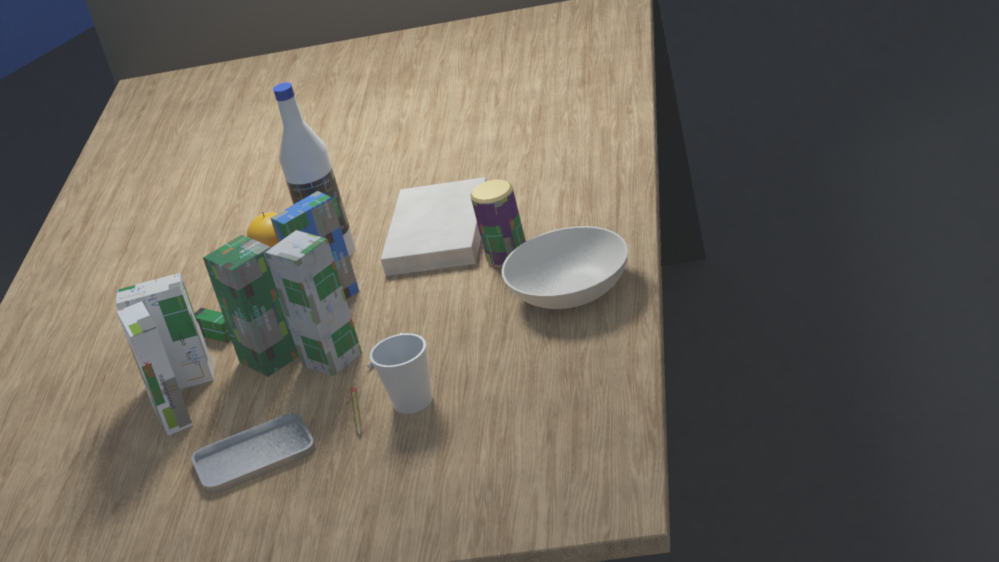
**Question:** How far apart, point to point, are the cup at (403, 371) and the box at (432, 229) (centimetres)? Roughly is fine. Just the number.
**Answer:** 46

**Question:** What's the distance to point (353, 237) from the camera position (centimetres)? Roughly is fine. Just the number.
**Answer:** 299

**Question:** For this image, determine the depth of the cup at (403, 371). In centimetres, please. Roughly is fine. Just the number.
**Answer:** 248

